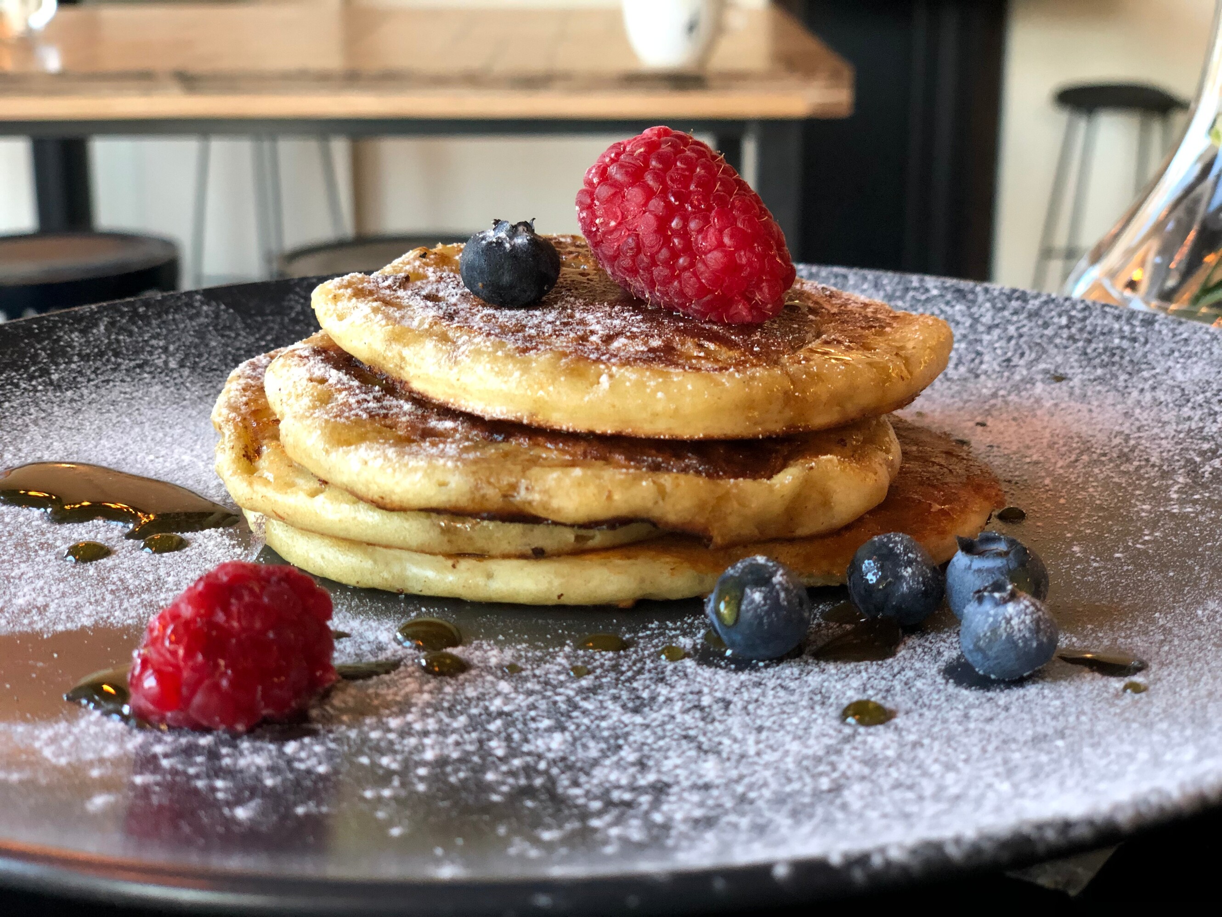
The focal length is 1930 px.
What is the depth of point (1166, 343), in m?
0.35
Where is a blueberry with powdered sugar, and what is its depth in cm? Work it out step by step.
Pixel: (992, 567)
Edges: (946, 575), (1043, 562)
Size in pixels = sqrt((1043 - 946)^2 + (575 - 562)^2) = 98 px
Real size: about 1.3 cm
Depth = focal length * real size / size in pixels = 1930 * 1.3 / 98 = 25.6 cm
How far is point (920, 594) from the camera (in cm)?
25.9
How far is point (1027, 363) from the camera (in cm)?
36.0
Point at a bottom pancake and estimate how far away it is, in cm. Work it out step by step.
Pixel: (675, 561)
Edges: (290, 561), (998, 500)
Size in pixels = sqrt((998 - 290)^2 + (561 - 500)^2) = 711 px
Real size: about 10.2 cm
Depth = focal length * real size / size in pixels = 1930 * 10.2 / 711 = 27.7 cm
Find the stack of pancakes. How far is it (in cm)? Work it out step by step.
Pixel: (585, 438)
Edges: (219, 432), (995, 481)
Size in pixels = sqrt((995 - 219)^2 + (481 - 432)^2) = 778 px
Real size: about 11.1 cm
Depth = focal length * real size / size in pixels = 1930 * 11.1 / 778 = 27.5 cm
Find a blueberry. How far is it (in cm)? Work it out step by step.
Pixel: (759, 609)
Edges: (721, 575), (798, 643)
Size in pixels = sqrt((798 - 721)^2 + (643 - 575)^2) = 103 px
Real size: about 1.3 cm
Depth = focal length * real size / size in pixels = 1930 * 1.3 / 103 = 24.4 cm
